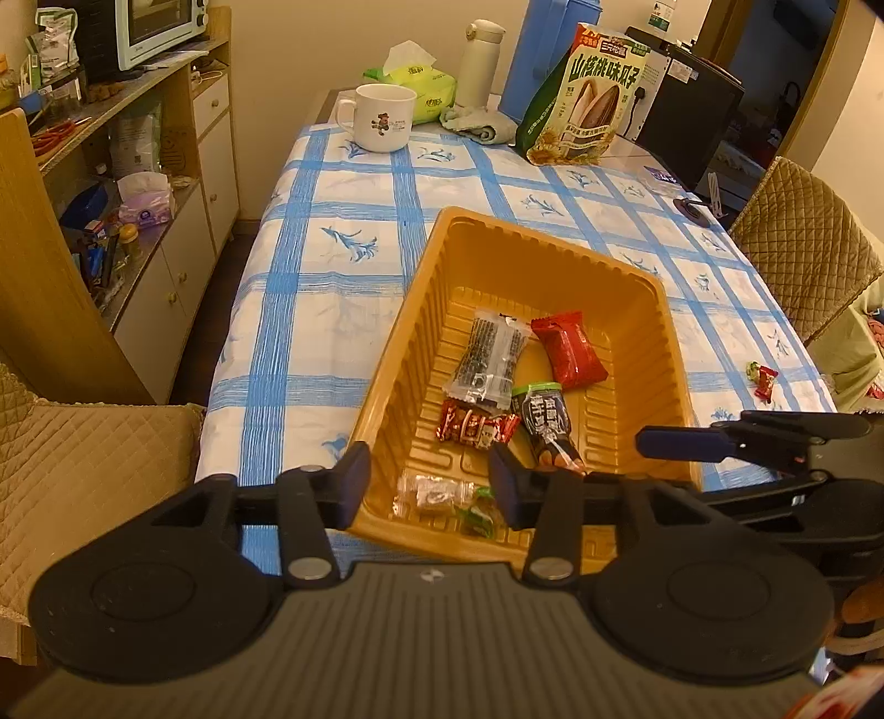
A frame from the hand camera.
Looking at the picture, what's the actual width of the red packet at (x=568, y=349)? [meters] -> 0.036 meters
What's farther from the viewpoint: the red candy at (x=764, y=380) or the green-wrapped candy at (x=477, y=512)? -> The red candy
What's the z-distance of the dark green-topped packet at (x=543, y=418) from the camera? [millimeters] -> 278 millimeters
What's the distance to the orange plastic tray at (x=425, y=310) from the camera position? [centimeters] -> 27.0 centimeters
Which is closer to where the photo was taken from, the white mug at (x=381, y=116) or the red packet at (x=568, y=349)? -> The red packet
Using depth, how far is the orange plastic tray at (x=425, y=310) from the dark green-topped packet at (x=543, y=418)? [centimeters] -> 11.1 centimeters
